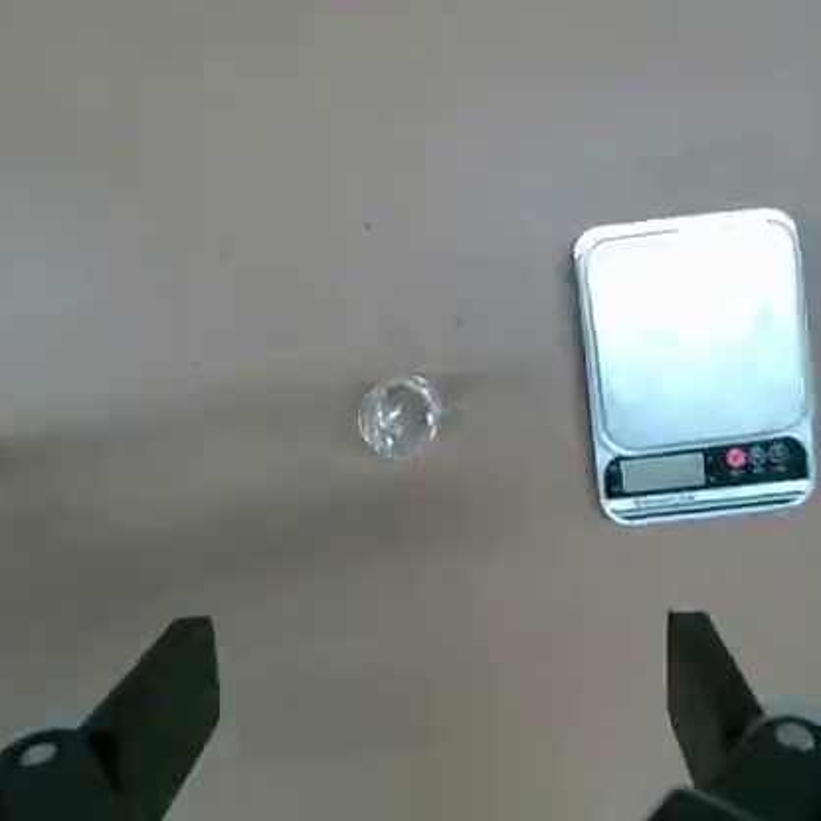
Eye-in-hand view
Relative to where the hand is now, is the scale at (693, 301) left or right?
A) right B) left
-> A
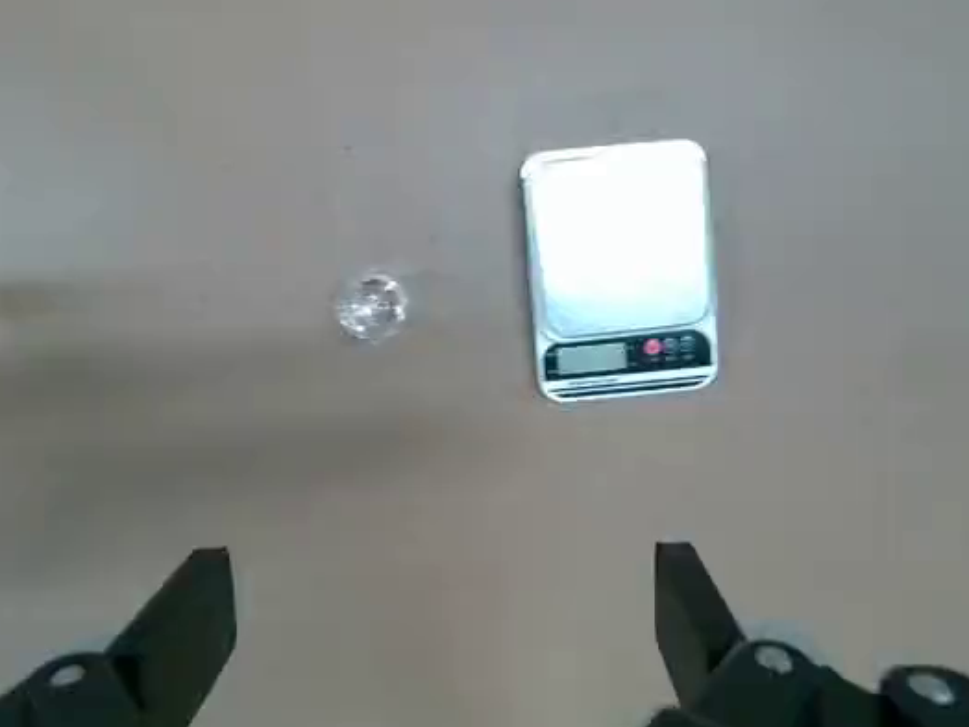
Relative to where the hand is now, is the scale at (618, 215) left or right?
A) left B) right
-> B
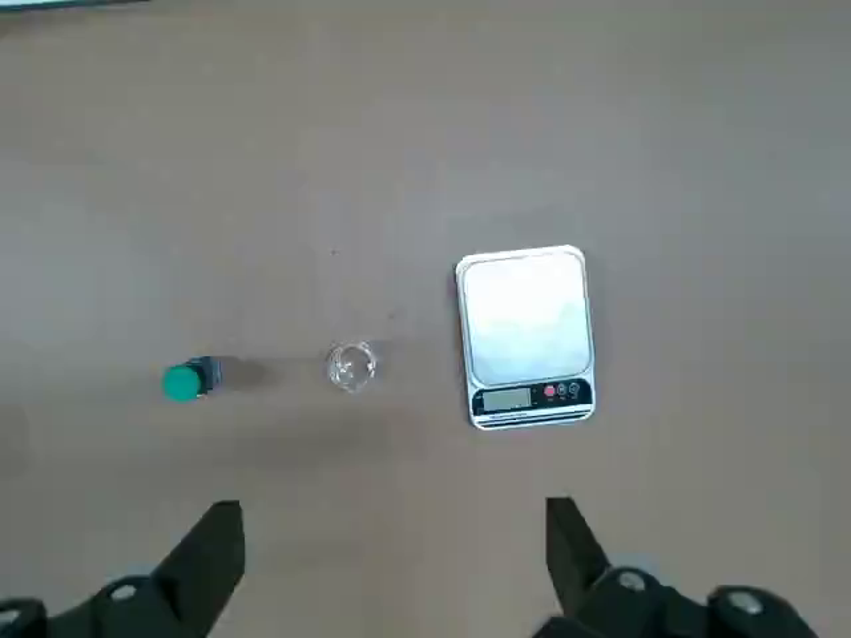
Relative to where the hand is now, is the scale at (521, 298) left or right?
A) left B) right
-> B
